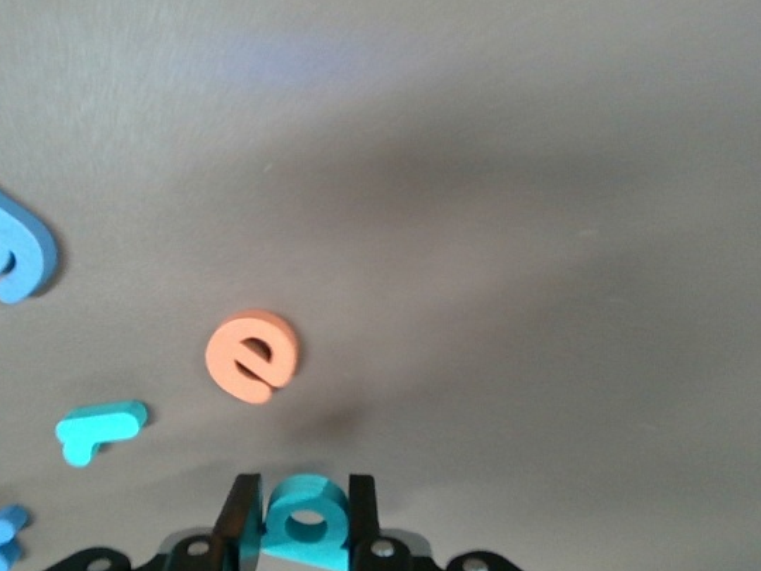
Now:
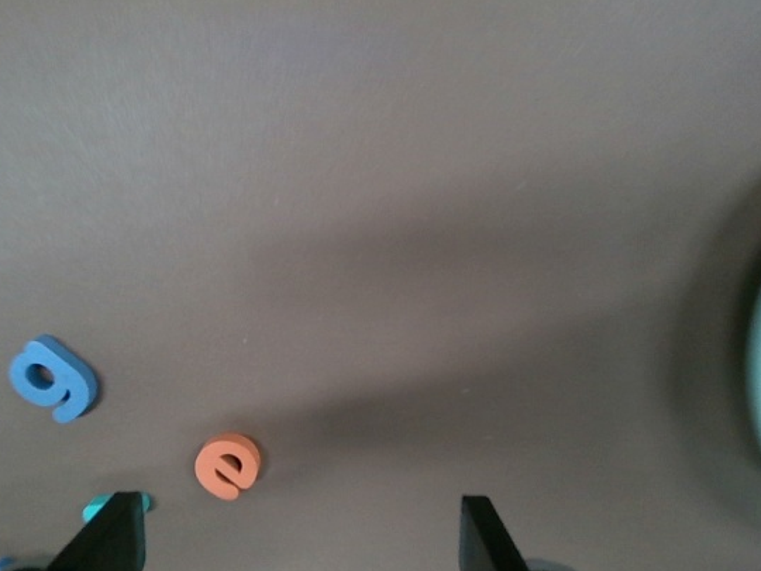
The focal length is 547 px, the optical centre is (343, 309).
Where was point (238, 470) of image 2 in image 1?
[268, 360]
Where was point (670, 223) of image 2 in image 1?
out of view
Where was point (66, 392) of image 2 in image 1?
[10, 257]
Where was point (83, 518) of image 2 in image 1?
[60, 438]
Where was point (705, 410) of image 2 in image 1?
out of view
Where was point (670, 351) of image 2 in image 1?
out of view
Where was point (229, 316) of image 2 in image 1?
[241, 130]
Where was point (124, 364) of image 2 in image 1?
[92, 214]
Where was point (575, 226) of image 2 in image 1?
out of view
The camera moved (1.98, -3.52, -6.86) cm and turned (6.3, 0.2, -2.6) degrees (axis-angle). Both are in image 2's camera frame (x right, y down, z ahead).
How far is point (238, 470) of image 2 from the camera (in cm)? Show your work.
Same point in image 1: (268, 360)
Lens distortion: small
Corrected for the turn = (268, 360) rotated by (-6.3, -0.2, 2.6) degrees = (261, 418)
Disparity in y = 418 - 470 = -52 px
Pixels from centre = 418 - 309 = 109 px
Depth = (focal length * move down - pixels from centre * move ahead) / disparity = (547 * (-3.52) - 109 * (-6.86)) / (-52) = (-1925.44 - (-747.74)) / (-52) = -1177.7 / (-52) = 22.6 cm
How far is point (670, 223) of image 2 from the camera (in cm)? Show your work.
Same point in image 1: out of view, so can't triangulate
Depth by eye ~ 20.8 cm
